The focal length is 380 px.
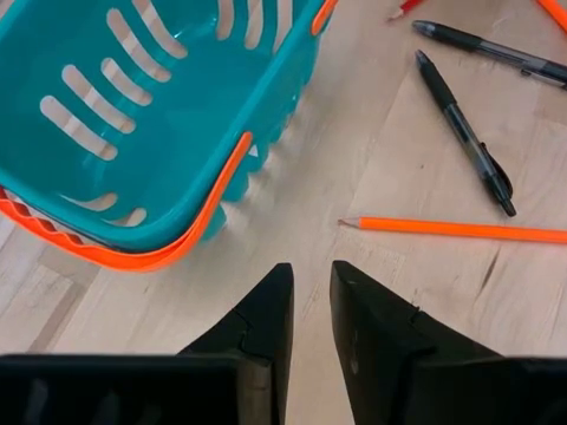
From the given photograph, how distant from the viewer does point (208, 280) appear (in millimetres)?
256

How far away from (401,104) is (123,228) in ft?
0.716

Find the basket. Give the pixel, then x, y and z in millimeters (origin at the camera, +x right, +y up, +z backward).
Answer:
[123,130], at (-126, 64, -295)

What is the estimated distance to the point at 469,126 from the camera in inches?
10.84

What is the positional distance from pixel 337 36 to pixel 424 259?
0.192m

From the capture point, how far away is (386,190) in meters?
0.269

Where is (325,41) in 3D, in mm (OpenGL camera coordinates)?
(34, 139, -315)

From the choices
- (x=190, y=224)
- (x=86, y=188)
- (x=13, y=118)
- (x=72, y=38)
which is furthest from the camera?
(x=86, y=188)

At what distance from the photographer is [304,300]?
0.248m

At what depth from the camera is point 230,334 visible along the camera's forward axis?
0.065 m

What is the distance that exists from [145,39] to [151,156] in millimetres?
94

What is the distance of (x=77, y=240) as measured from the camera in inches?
7.22

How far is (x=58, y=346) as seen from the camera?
0.247m

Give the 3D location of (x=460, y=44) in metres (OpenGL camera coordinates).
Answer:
(0.136, 0.130, -0.300)

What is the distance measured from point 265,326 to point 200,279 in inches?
7.77

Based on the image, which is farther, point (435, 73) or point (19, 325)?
point (435, 73)

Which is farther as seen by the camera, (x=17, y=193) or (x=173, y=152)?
(x=173, y=152)

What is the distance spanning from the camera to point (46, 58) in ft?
0.764
